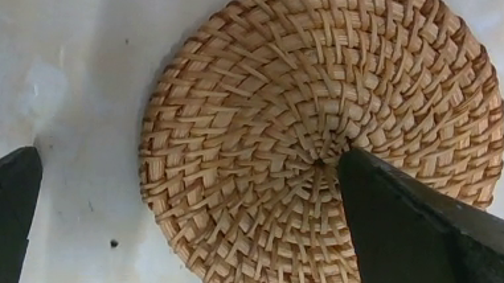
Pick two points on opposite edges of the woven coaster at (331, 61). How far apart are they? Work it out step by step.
Physical size ≈ 10.5 cm
Opposite edges: (179, 254), (460, 18)
Size in the image = √((460 - 179)² + (254 - 18)²) = 367 px
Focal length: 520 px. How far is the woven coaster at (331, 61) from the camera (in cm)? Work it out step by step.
Distance from the camera = focal length · physical size / size in the image = 520 · 10.5 / 367 = 14.9 cm
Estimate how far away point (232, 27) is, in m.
0.140
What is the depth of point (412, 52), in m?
0.142
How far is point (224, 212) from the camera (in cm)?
15.3
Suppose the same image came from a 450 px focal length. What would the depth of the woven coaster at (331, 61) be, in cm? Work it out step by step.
Distance from the camera = focal length · physical size / size in the image = 450 · 10.5 / 367 = 12.9 cm
